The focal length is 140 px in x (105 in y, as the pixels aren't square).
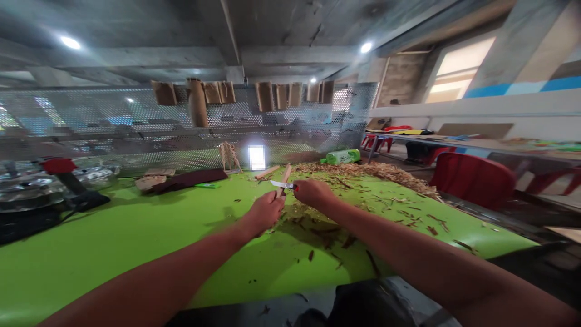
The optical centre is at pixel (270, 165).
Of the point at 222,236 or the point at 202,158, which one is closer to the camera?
the point at 222,236

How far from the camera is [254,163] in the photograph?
0.742 m

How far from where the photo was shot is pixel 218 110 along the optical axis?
19.795ft

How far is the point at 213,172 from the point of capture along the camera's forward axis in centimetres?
73.0

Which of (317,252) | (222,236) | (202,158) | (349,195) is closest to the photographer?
(222,236)

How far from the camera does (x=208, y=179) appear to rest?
2.155 feet

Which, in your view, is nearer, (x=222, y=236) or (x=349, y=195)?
(x=222, y=236)

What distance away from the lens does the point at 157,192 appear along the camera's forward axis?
55.0cm

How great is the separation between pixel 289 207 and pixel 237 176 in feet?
1.132

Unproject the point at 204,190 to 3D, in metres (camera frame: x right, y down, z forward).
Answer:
(-0.255, 0.127, 0.561)

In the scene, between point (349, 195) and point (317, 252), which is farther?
point (349, 195)

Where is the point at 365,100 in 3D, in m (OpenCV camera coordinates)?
(0.464, -0.422, 0.699)

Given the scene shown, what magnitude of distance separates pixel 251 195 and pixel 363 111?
0.756 m

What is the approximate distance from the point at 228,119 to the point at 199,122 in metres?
6.071

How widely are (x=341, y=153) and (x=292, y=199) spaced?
466 millimetres

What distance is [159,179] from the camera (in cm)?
66.5

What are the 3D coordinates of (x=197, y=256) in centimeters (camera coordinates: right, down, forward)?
(-11.7, 19.4, 23.2)

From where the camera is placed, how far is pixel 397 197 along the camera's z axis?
0.454 metres

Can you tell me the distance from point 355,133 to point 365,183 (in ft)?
1.311

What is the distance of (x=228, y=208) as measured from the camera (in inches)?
17.41

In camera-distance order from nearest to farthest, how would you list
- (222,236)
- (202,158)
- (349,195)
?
(222,236) → (349,195) → (202,158)

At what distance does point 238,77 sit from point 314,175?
4.758 metres

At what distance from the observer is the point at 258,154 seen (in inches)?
29.30
